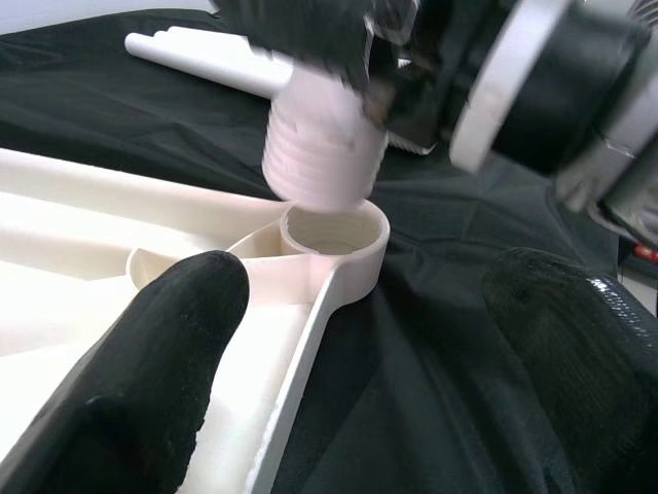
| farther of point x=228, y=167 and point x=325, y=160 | point x=228, y=167 |
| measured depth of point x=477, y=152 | 4.6 inches |
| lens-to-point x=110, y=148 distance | 12.4 inches |
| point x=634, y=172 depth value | 4.1 inches |
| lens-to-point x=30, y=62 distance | 17.2 inches |
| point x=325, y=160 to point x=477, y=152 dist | 2.6 inches |
